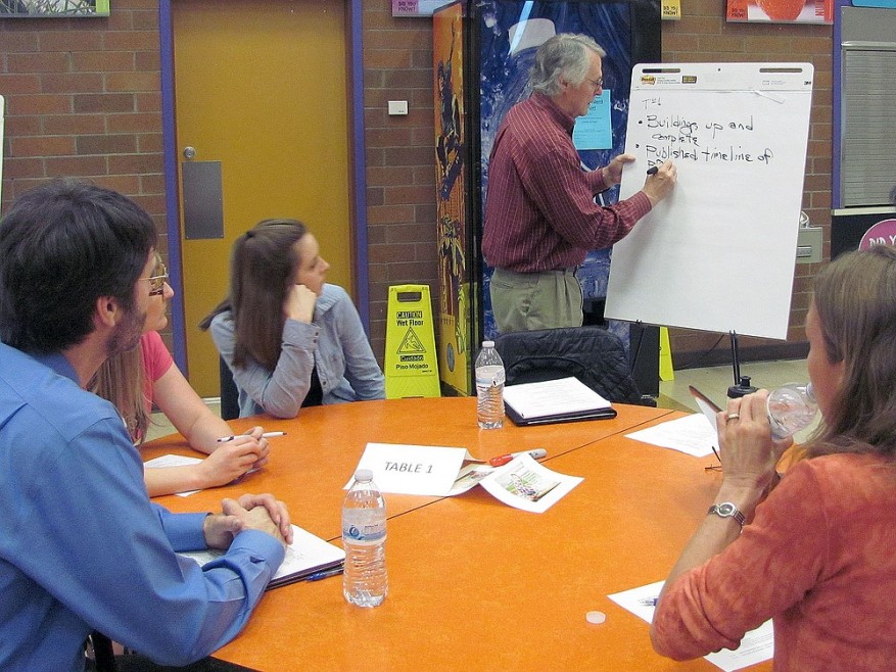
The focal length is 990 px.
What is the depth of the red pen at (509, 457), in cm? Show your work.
Edge pixels: (488, 462), (547, 452)
True size parallel to the image plane ≈ 13.1 cm
Size in pixels = √((547 - 488)² + (462 - 452)²) = 60 px
Depth = focal length · true size / size in pixels = 990 · 13.1 / 60 = 216.2 cm
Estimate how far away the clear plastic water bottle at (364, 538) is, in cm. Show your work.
Edge pixels: (363, 468), (366, 607)
True size parallel to the image plane ≈ 21.7 cm
Size in pixels = √((366 - 363)² + (607 - 468)²) = 139 px
Depth = focal length · true size / size in pixels = 990 · 21.7 / 139 = 154.6 cm
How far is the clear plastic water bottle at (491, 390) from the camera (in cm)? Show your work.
Edge pixels: (489, 339), (489, 429)
True size parallel to the image plane ≈ 22.7 cm
Size in pixels = 429 - 339 = 90 px
Depth = focal length · true size / size in pixels = 990 · 22.7 / 90 = 249.7 cm
